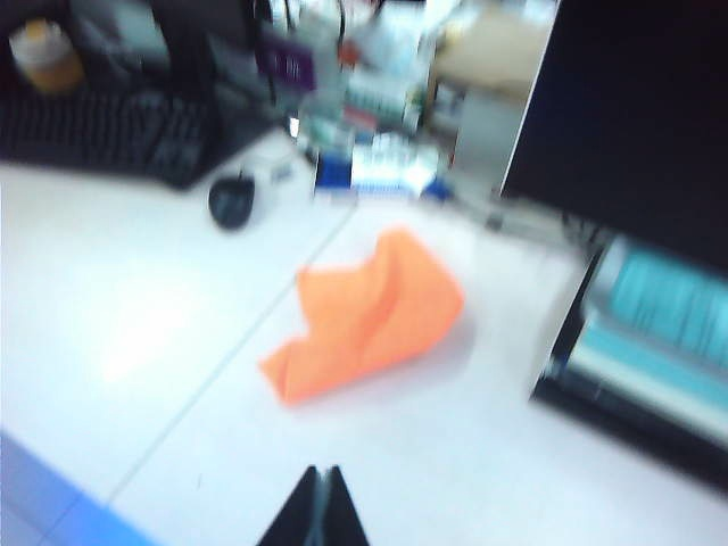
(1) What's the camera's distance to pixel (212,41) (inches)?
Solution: about 31.4 inches
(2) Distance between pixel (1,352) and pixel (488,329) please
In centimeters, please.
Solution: about 58.2 centimeters
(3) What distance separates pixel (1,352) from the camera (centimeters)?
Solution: about 61.3 centimeters
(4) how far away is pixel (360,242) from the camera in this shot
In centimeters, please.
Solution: about 71.9 centimeters
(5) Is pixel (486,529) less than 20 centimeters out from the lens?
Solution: no
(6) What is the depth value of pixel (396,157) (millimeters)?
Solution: about 793 millimeters
